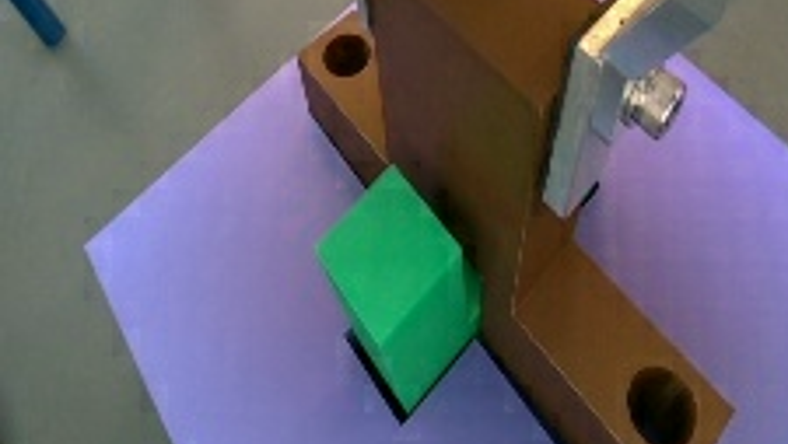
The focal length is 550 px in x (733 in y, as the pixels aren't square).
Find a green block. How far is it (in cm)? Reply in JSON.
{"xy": [408, 291], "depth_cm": 15.0}
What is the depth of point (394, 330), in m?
0.148
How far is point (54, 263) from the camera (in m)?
0.287
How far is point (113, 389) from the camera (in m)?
0.258
